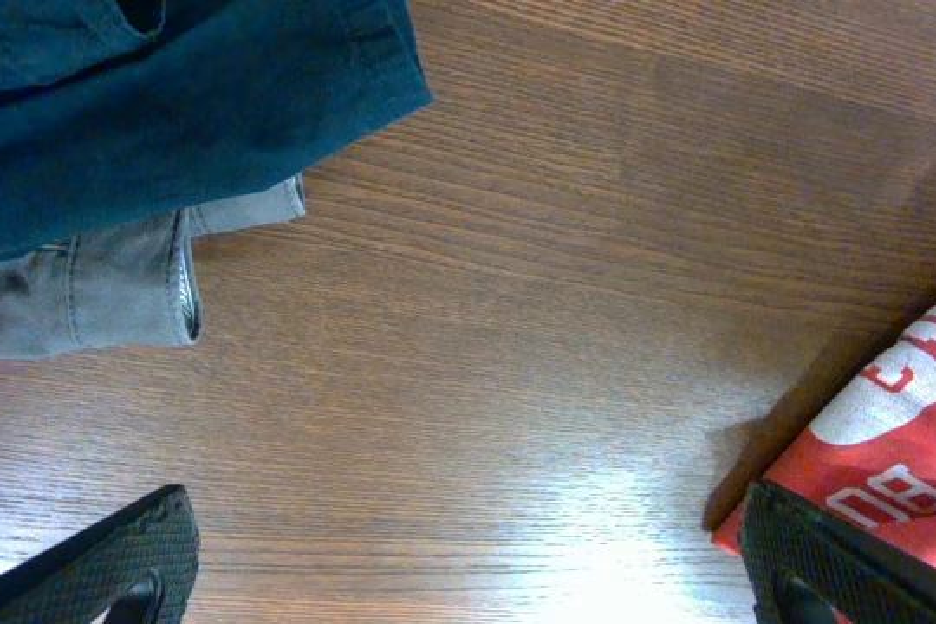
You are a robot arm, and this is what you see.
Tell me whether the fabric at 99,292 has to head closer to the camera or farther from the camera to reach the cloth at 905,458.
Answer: Farther
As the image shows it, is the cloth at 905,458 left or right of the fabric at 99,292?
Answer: Right
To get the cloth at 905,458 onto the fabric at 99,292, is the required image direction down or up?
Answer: Up
